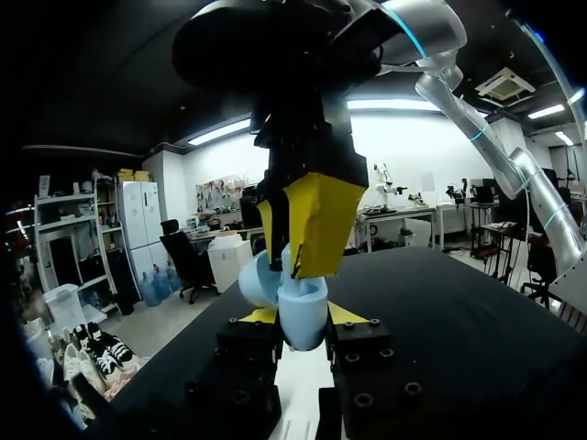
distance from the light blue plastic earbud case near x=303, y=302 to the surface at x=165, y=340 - 2.0m
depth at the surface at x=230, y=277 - 2.2m
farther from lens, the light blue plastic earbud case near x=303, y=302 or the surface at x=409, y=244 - the surface at x=409, y=244
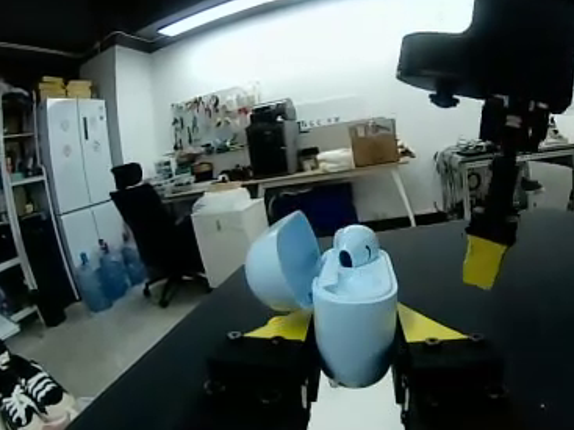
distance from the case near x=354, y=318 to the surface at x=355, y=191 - 3.1m
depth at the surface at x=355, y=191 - 3.1m
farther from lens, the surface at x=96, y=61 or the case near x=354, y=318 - the surface at x=96, y=61
